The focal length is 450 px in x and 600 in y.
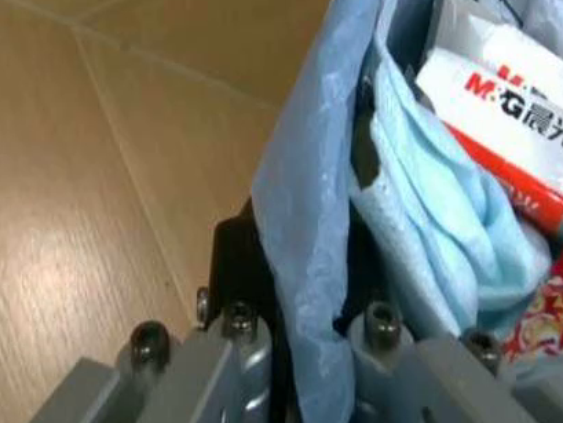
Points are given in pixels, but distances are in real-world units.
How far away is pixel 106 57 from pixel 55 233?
0.11 m

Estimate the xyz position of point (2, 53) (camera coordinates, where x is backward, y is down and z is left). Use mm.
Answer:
(-318, -89, 209)

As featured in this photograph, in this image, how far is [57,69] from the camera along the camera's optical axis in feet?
1.07

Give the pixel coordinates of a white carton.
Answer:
(527, 110)

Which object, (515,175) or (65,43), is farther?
(65,43)

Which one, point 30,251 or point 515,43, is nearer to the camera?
point 515,43

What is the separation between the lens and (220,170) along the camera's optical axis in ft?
1.12

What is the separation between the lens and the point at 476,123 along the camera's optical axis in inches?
5.28

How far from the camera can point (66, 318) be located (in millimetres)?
292

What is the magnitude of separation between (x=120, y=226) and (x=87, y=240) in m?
0.02

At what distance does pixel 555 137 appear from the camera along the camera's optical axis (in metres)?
0.14

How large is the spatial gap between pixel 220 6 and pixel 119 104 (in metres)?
0.11

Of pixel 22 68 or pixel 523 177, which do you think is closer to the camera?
pixel 523 177

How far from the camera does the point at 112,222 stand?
0.31 metres

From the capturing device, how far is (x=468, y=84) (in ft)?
0.45

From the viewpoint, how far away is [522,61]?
0.14 meters

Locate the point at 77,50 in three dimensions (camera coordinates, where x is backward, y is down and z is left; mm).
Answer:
(-333, -93, 157)

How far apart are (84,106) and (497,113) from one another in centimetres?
28.7
